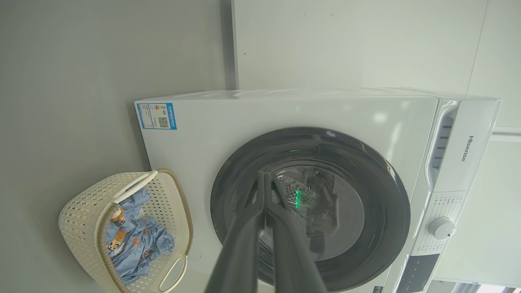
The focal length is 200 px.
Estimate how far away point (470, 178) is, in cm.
37.8
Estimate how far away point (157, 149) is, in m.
0.475
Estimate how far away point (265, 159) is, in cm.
41.7
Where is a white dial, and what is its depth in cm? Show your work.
Location: (442, 228)
Endpoints: (433, 236), (449, 219)
Span in pixels = sqrt((449 - 433)^2 + (236 - 219)^2) = 23 px
Physical span ≈ 4.8 cm
Depth = focal length * physical span / span in pixels = 200 * 4.8 / 23 = 41.7 cm
